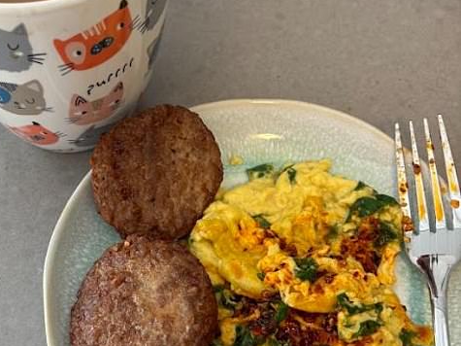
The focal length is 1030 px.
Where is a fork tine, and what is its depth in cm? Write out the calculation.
Position in the image: (434, 180)
Endpoints: (425, 118), (442, 228)
Size in pixels = √((442 − 425)² + (228 − 118)²) = 111 px
Physical size ≈ 5.3 cm
Depth = focal length × physical size / size in pixels = 1030 × 5.3 / 111 = 49.2 cm
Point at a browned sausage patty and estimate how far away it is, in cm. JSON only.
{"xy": [144, 315], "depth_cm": 45.5}
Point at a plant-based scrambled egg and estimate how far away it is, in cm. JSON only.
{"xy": [302, 315], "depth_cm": 47.7}
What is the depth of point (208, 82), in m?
0.581
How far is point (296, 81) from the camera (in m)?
0.580
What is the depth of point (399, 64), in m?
0.585
